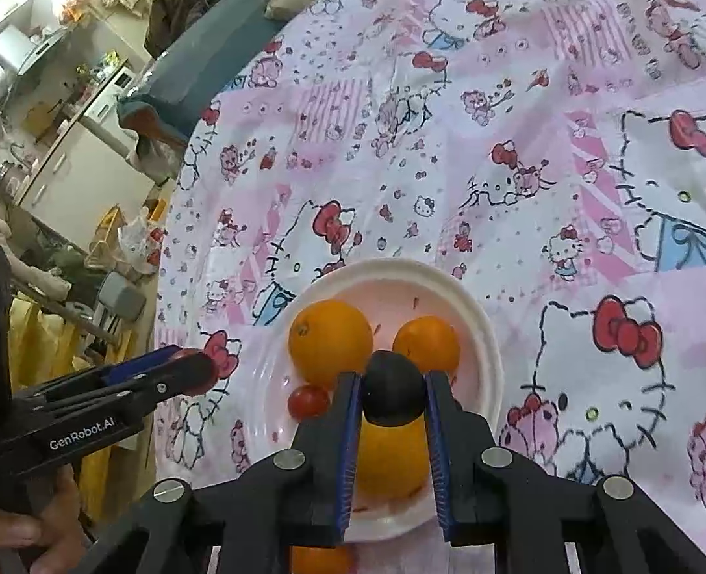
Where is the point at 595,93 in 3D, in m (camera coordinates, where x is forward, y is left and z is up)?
(0.259, -0.197, 0.162)

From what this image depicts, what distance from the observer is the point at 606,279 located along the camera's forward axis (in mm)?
198

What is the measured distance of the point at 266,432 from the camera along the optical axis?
29.0 centimetres

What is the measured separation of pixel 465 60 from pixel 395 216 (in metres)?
0.205

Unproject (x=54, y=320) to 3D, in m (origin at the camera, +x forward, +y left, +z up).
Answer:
(1.546, 1.457, -0.165)

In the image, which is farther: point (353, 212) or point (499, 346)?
point (353, 212)

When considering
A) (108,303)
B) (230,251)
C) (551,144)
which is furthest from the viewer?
(108,303)

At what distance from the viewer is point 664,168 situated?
7.84 inches

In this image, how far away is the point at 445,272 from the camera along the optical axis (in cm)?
25.9

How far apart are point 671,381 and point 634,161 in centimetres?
15.5

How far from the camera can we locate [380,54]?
44.0cm

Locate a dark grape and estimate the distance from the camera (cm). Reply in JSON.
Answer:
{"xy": [391, 389], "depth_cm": 11.1}

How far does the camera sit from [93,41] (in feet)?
6.805

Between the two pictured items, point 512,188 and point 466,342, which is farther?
point 512,188

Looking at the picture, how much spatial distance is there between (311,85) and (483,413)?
0.456 m

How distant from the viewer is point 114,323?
1766 mm

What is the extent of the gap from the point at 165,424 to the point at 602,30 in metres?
0.602

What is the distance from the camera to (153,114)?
45.5 cm
